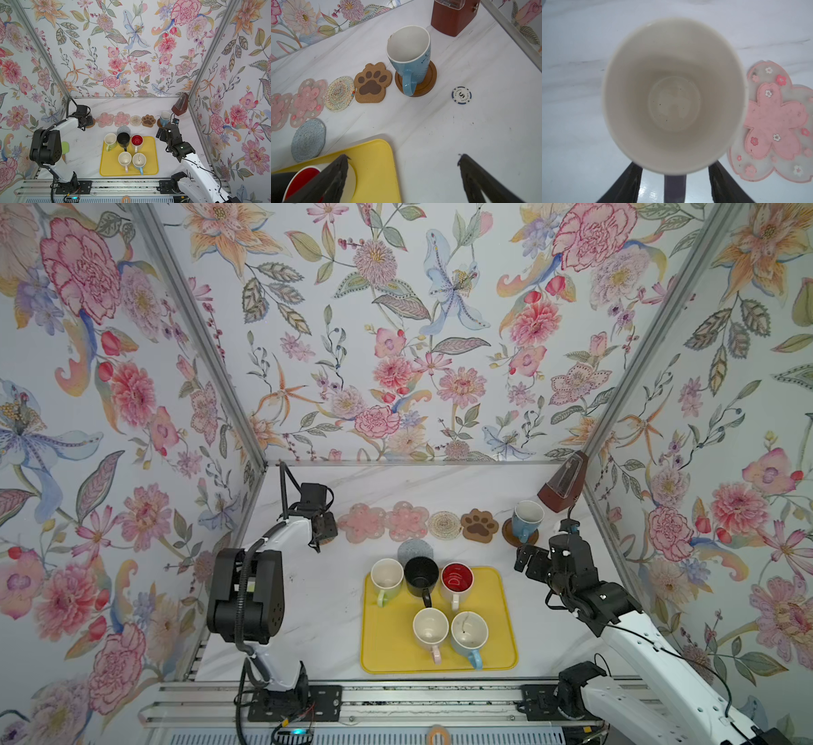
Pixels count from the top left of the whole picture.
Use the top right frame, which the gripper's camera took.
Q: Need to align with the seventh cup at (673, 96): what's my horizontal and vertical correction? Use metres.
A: 0.002m left and 0.021m up.
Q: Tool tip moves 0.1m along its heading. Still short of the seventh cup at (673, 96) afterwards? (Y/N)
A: N.
